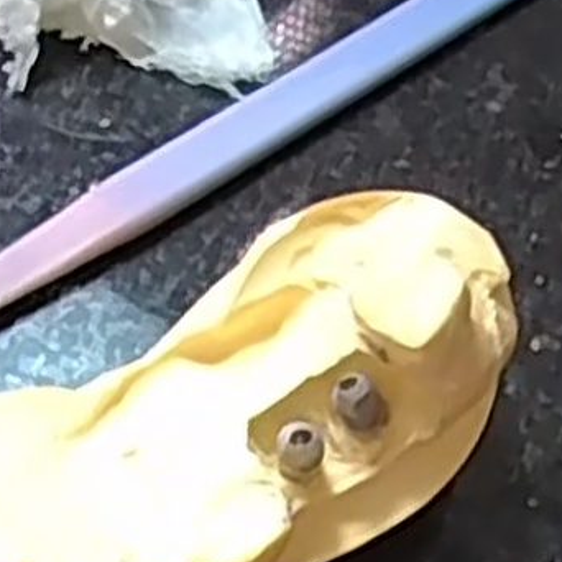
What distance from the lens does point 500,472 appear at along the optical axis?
15.1 centimetres

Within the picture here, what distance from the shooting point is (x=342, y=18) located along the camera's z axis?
0.191m

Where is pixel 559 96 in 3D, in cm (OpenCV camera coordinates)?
(4.2, -2.8, 18.6)

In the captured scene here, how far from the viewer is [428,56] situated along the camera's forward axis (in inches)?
7.33

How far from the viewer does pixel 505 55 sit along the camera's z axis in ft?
0.621

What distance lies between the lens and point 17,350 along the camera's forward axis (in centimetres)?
15.5

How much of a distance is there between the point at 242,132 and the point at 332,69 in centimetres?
1.8

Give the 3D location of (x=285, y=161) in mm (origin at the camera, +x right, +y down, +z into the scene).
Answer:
(1, -17, 174)

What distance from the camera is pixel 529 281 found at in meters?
0.167

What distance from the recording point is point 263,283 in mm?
140

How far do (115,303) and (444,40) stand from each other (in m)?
0.066

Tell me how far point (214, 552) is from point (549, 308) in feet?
0.218

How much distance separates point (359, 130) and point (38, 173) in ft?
0.151

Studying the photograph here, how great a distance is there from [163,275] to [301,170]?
26 millimetres

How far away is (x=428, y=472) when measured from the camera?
0.134 meters

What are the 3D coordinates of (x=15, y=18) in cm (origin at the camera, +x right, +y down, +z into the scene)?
(-3.8, -3.7, 17.4)

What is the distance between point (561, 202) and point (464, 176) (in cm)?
1.4

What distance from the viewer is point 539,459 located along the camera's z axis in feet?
0.500
